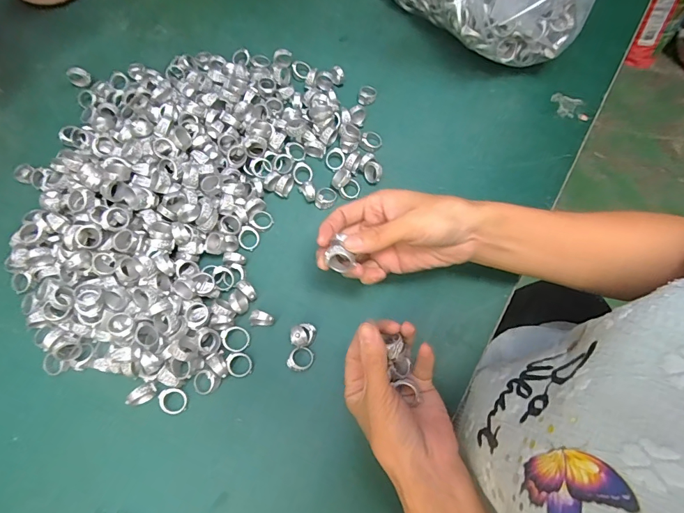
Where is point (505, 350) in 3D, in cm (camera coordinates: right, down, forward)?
(16.6, 9.6, 41.2)

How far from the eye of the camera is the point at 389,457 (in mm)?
277

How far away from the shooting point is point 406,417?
28.1cm

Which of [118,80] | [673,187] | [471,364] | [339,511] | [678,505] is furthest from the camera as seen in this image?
[673,187]

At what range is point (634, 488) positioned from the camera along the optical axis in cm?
17.6

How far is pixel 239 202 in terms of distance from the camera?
0.403m

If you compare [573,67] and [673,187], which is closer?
[573,67]

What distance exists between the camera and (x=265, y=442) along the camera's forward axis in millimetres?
339

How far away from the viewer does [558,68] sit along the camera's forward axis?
49.0 cm

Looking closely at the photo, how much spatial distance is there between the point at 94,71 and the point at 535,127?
0.528 metres

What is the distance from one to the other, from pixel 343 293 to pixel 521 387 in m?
0.173

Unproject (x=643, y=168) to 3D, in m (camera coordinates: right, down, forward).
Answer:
(0.994, -0.290, 1.343)

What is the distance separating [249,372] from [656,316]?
0.294 meters

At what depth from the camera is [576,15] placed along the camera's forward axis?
438mm

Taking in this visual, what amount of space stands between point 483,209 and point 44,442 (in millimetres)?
411

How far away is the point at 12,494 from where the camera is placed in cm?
32.8

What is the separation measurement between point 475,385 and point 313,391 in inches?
5.55

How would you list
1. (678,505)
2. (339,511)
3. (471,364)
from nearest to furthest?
(678,505) < (339,511) < (471,364)

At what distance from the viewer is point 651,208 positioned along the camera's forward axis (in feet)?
4.453

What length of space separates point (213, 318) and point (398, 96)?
0.320 meters

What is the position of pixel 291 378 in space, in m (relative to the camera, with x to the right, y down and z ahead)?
(-0.044, 0.108, 0.358)

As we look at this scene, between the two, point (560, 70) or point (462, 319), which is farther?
point (560, 70)

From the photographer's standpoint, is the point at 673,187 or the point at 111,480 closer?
the point at 111,480
